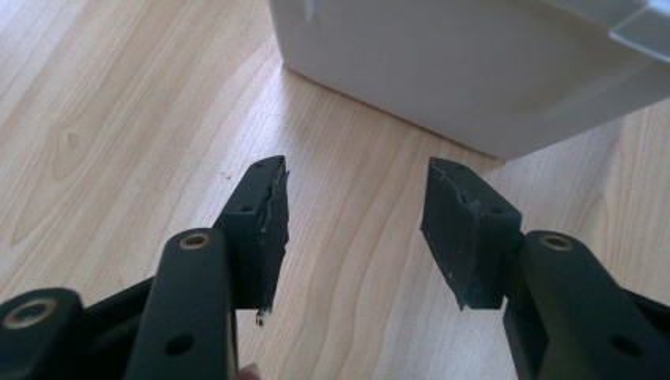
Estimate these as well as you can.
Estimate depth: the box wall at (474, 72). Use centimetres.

~13.5 cm

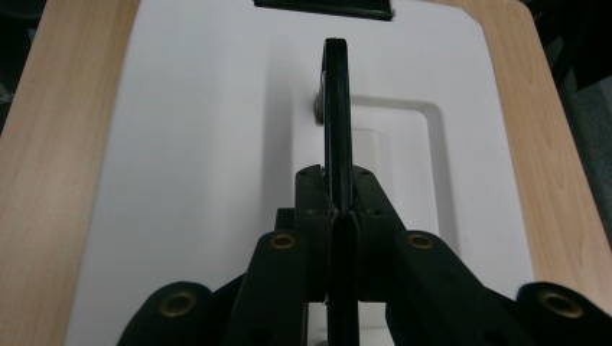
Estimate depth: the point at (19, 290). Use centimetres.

~22.7 cm

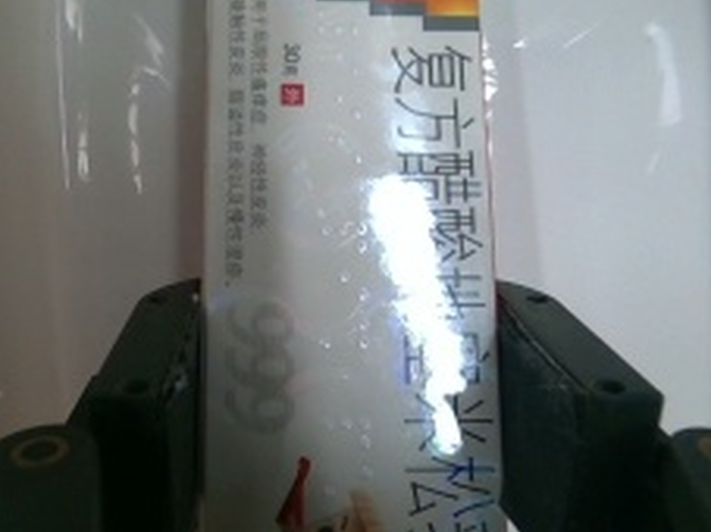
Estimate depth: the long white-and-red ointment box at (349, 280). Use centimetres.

~9.0 cm

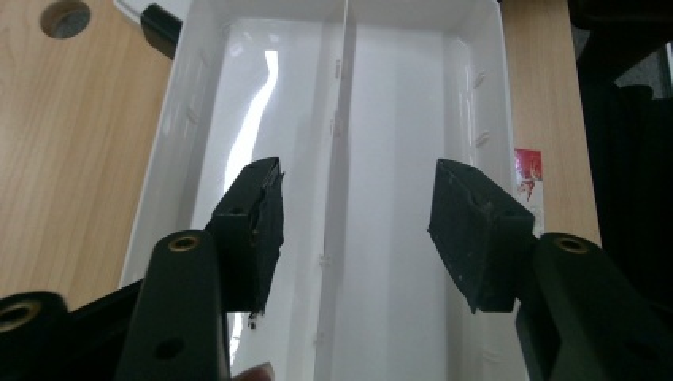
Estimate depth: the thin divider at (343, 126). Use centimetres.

~19.7 cm

